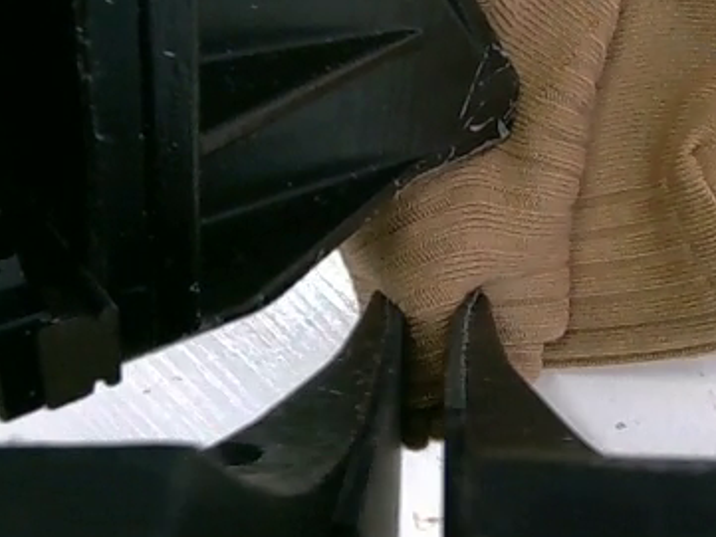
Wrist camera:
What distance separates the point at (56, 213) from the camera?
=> About 75 mm.
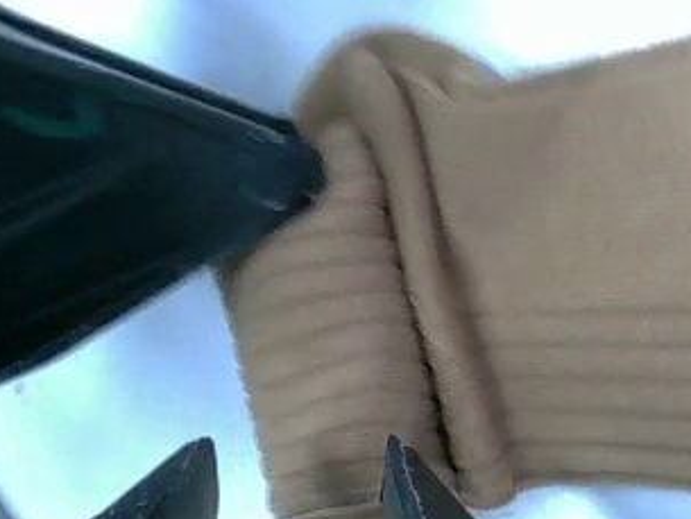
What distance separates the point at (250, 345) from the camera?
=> About 189 mm.
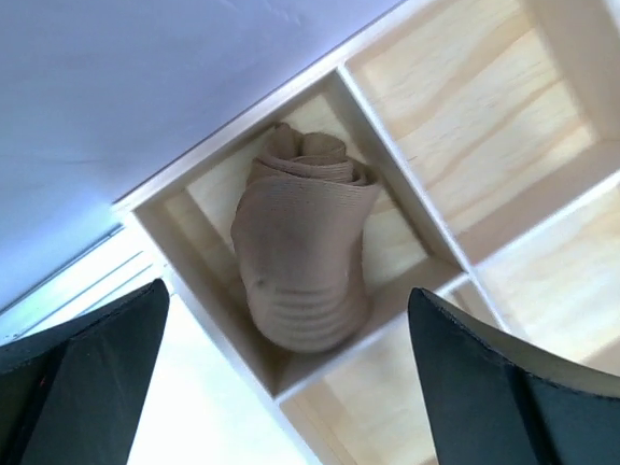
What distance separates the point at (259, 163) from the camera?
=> About 186 mm.
